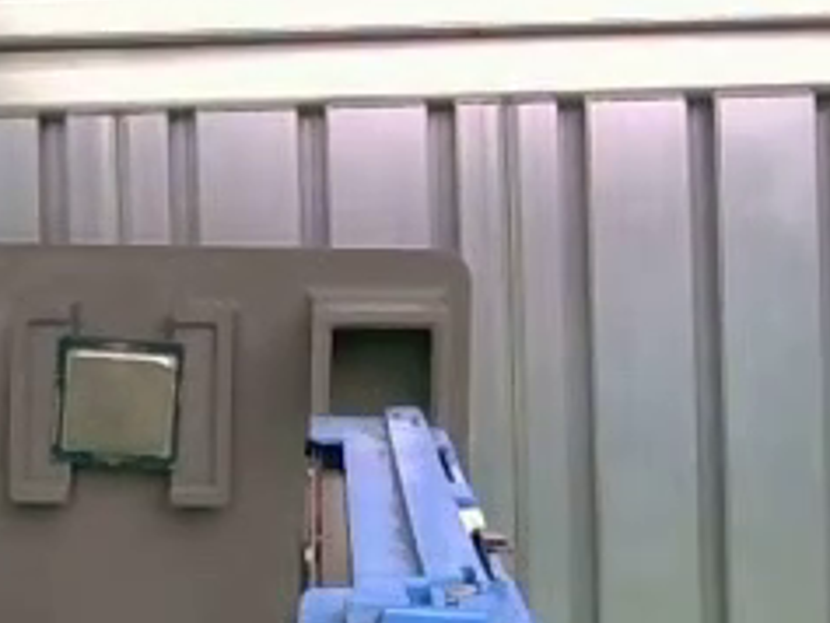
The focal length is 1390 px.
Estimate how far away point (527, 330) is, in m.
0.43
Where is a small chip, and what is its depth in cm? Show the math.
Position in the image: (117, 386)
Endpoints: (114, 462), (121, 343)
Size in pixels = sqrt((121 - 114)**2 + (462 - 343)**2) = 119 px
Real size ~ 3.5 cm
Depth = focal length * real size / size in pixels = 1390 * 3.5 / 119 = 40.9 cm
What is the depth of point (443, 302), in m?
0.40
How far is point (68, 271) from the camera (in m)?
0.42
